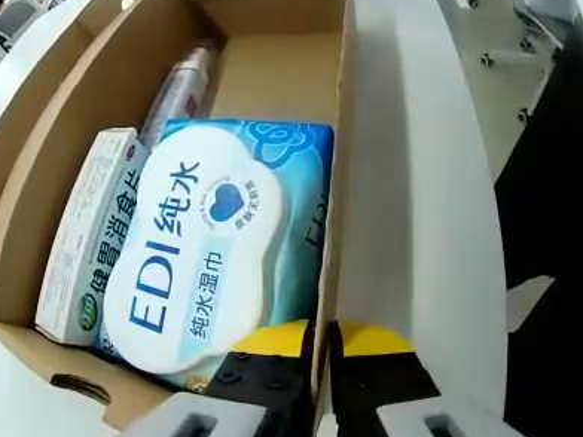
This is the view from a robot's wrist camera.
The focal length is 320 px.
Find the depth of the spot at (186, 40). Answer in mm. 232
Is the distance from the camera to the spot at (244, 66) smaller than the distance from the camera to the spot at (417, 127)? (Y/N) N
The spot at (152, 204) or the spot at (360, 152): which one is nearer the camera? spot at (152, 204)
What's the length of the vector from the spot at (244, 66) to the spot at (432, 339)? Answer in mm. 244
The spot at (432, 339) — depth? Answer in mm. 146
